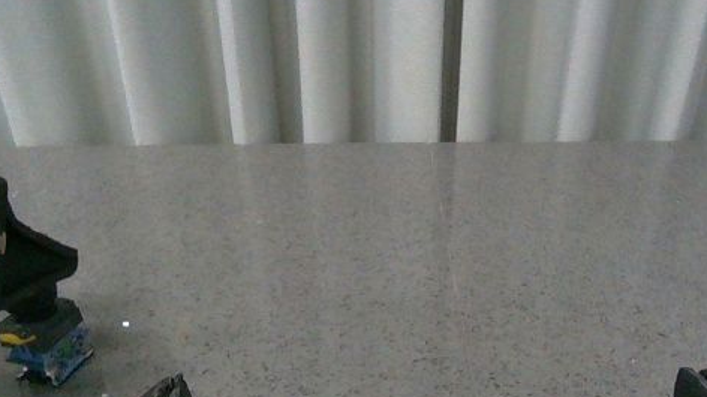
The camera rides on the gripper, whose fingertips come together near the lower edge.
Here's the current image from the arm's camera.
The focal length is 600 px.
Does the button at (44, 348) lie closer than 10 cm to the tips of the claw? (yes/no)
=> no
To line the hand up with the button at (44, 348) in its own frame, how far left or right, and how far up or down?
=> 18.2 cm left; 13.3 cm down
